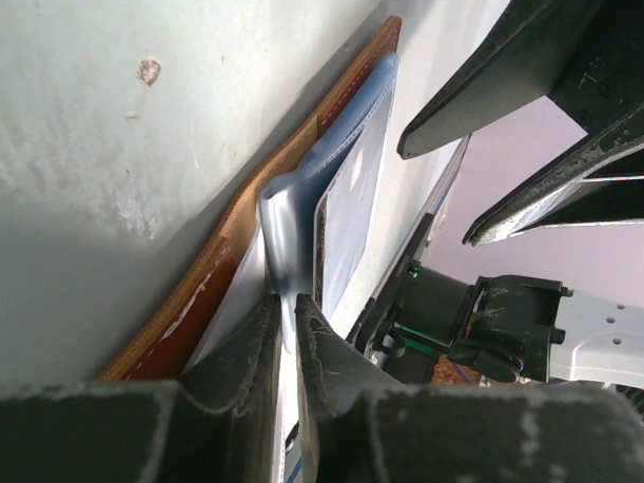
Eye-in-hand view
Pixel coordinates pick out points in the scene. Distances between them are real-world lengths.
- measured distance point <93, 276> to point <446, 64>: 271 mm
- range point <603, 154> to point <242, 166>: 103 mm
- camera depth of point <93, 276>: 71 mm
- point <298, 292> / point <283, 223> distance: 31 mm
- nearer of point <603, 154> and point <283, 223>: point <283, 223>
- foreground pick, point <298, 292> vs point <446, 64>: point <298, 292>
- point <242, 166> camera distance: 102 mm
- point <480, 298> camera distance: 428 mm
